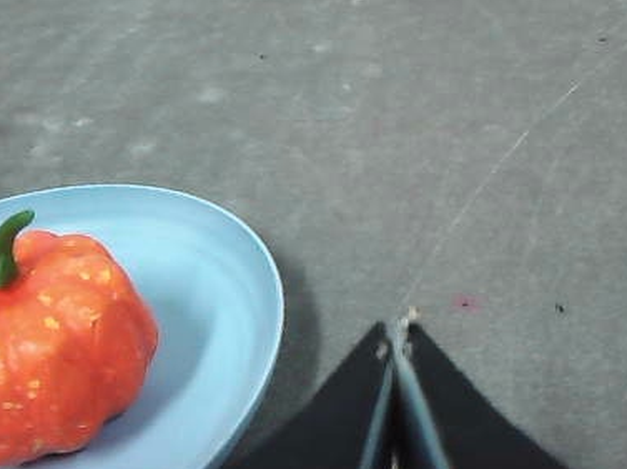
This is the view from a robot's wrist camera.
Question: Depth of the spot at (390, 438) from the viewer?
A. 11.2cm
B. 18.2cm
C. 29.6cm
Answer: A.

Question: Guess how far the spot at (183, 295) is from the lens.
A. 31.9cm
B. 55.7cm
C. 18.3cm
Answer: A.

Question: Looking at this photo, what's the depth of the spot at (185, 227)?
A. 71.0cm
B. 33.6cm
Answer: B.

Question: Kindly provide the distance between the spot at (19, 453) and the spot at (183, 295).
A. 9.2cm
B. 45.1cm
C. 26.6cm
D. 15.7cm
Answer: A.

